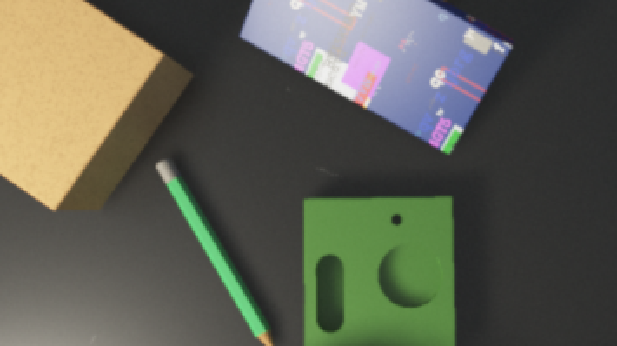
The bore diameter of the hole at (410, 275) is 3.9 centimeters.
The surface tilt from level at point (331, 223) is 0°.
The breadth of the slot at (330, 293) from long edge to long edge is 1.7 centimeters.
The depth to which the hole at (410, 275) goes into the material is 0.8 centimeters.
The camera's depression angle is 84°.
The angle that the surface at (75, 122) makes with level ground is 0°.
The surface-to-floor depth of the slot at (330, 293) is 1.5 centimeters.
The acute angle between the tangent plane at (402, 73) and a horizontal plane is 35°.
